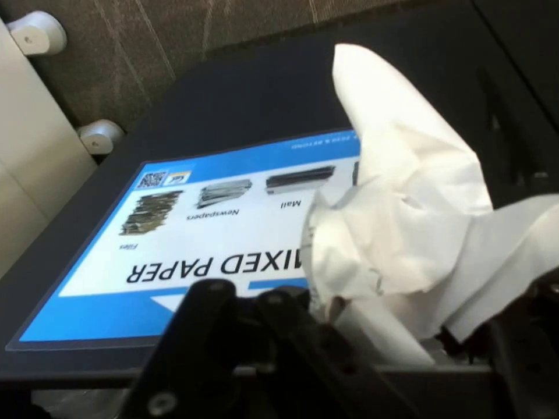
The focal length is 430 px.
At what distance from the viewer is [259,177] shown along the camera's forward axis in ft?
1.216

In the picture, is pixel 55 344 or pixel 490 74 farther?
pixel 490 74

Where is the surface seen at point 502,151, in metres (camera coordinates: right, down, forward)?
(0.161, -0.042, 0.301)

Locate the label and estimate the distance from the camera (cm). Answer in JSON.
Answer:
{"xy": [180, 244], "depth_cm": 32.9}

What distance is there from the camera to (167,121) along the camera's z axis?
21.45 inches

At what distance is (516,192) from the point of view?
26.5cm

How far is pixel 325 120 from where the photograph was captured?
1.378ft

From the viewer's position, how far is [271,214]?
1.064 feet

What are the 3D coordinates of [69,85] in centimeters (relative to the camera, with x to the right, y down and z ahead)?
(-43.5, -25.7, 90.9)

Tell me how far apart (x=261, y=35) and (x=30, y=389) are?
65.9 cm

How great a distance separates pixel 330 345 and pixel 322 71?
19.06 inches

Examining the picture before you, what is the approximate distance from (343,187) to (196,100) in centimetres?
32.7

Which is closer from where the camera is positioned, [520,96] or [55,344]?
[55,344]

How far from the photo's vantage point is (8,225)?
76.1 cm

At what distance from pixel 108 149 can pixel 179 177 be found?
2.000 ft

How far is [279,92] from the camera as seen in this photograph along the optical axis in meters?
0.515

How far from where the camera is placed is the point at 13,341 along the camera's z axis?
0.301 meters

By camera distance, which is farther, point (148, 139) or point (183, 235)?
point (148, 139)
